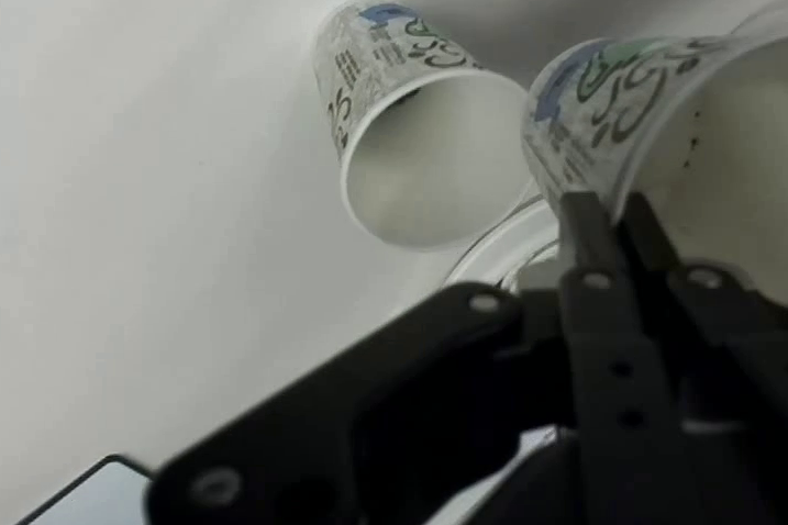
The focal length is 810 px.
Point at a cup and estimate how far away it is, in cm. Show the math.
Pixel: (451, 179)
Opposite edges: (402, 4), (454, 242)
Apparent size = sqrt((454 - 402)^2 + (242 - 4)^2) = 244 px
Actual size: about 11.9 cm
Depth = focal length * actual size / apparent size = 810 * 11.9 / 244 = 39.5 cm
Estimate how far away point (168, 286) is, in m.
0.45
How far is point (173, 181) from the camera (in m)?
0.41
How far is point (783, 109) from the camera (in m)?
0.22
